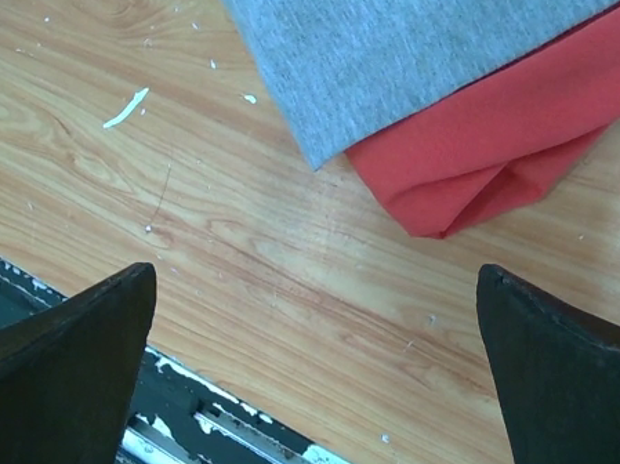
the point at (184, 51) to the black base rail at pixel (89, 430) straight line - 7.6 in
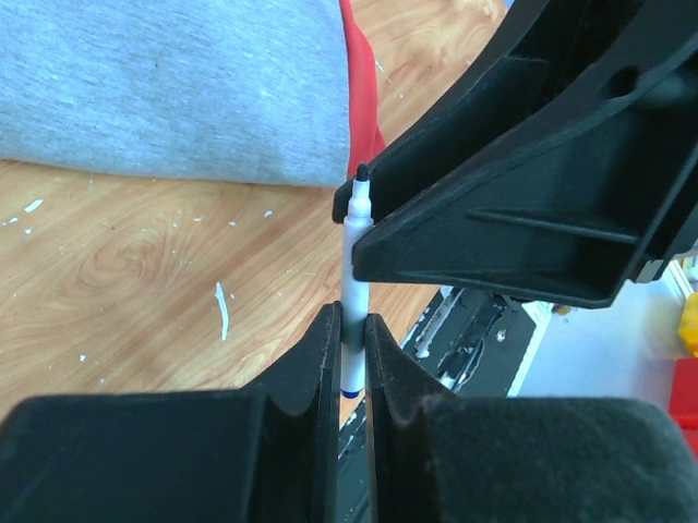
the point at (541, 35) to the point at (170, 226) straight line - 8.0 in
